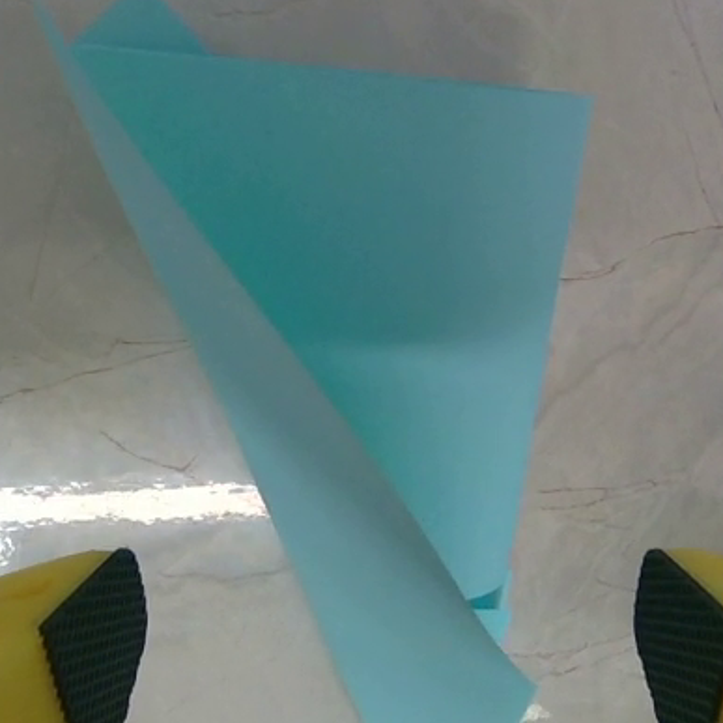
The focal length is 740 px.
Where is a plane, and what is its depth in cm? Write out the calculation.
Location: (393, 290)
Edges: (225, 407), (565, 249)
Apparent size = √((565 − 225)² + (407 − 249)²) = 375 px
Real size ≈ 7.3 cm
Depth = focal length × real size ÷ apparent size = 740 × 7.3 ÷ 375 = 14.4 cm
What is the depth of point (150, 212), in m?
0.12
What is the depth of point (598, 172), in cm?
14.6
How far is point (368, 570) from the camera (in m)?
0.15
